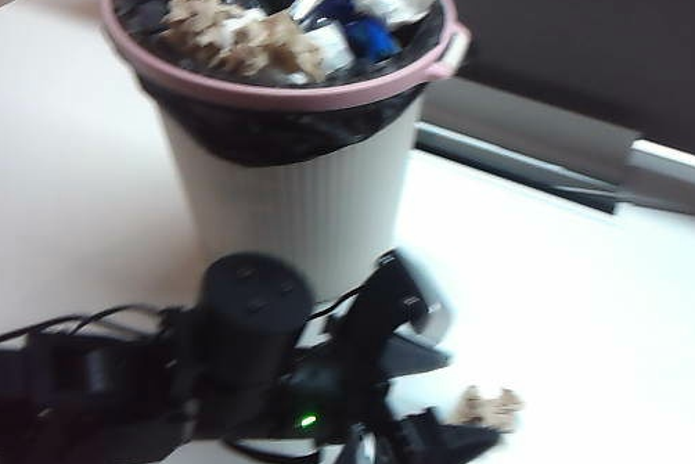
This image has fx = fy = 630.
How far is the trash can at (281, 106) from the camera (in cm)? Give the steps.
Actual size ~ 22.4 cm
Edge pixels: (113, 42), (408, 154)
Size in pixels = sqrt((408 - 113)**2 + (154 - 42)**2) = 316 px
Depth = focal length * actual size / size in pixels = 630 * 22.4 / 316 = 44.7 cm
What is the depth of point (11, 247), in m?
0.596
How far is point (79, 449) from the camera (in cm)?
31.3
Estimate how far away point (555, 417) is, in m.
0.528
